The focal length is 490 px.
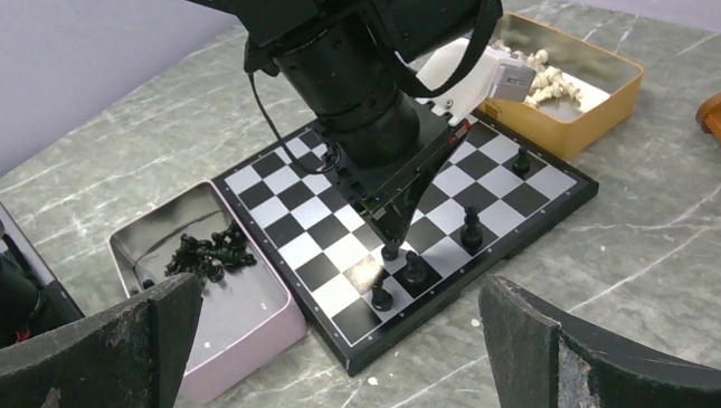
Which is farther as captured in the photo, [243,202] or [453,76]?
[243,202]

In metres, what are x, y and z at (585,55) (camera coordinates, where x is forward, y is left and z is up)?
(0.531, -0.243, 0.160)

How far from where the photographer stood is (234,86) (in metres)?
0.690

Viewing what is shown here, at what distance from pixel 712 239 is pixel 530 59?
0.915 feet

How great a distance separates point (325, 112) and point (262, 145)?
30.8cm

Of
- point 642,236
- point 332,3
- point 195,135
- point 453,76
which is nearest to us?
point 332,3

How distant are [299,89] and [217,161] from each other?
32.6cm

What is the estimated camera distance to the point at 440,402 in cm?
35.1

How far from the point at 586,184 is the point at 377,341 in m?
0.237

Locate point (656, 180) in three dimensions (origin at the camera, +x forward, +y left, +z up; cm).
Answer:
(44.9, -27.4, 2.1)

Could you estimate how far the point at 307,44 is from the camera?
26.0 cm

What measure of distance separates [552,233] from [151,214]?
38.1cm

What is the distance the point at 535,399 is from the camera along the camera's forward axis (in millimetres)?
102

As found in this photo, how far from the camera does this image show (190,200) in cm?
49.5

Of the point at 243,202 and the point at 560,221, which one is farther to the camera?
the point at 243,202

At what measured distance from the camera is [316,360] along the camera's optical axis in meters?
0.392

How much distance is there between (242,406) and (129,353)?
12.08 inches

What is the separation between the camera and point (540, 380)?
0.099 metres

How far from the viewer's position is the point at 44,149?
2.291ft

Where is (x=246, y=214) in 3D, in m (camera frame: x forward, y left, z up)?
(0.497, 0.117, -0.011)

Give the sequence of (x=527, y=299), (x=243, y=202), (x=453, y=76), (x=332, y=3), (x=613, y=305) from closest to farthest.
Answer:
(x=527, y=299) → (x=332, y=3) → (x=453, y=76) → (x=613, y=305) → (x=243, y=202)

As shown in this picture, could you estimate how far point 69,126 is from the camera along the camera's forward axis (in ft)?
2.336

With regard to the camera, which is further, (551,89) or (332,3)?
(551,89)
